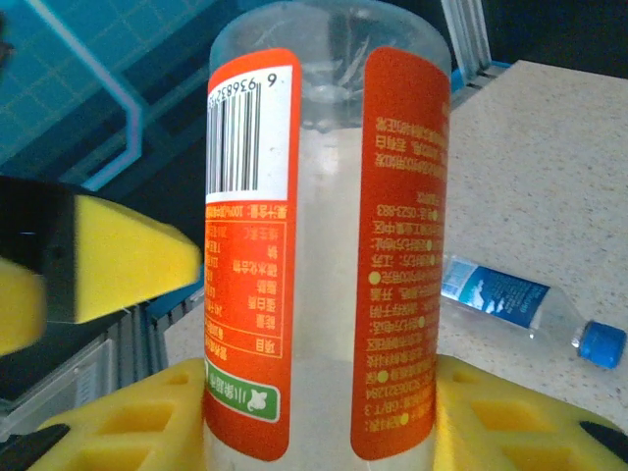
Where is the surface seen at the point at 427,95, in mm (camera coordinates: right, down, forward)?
(22, -28, 74)

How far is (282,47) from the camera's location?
0.068 m

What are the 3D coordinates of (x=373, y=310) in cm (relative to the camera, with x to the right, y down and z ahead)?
(1.0, 1.3, 6.8)

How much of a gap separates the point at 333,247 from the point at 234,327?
24 millimetres

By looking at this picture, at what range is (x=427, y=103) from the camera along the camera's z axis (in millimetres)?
74

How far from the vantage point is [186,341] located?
0.552 m

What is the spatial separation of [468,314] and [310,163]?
35.7cm

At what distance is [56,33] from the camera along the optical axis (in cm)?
44.3

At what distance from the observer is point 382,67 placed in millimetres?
69

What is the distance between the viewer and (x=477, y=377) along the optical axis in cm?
7.9

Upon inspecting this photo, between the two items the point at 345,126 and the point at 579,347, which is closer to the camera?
the point at 345,126

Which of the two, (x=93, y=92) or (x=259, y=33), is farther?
(x=93, y=92)

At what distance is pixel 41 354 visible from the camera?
652 mm

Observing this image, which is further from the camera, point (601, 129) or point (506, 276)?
point (601, 129)

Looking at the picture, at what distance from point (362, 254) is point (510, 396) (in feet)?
0.128

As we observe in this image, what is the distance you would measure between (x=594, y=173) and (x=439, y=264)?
437mm

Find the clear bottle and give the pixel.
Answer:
(324, 255)

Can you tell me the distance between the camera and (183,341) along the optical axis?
21.86 inches
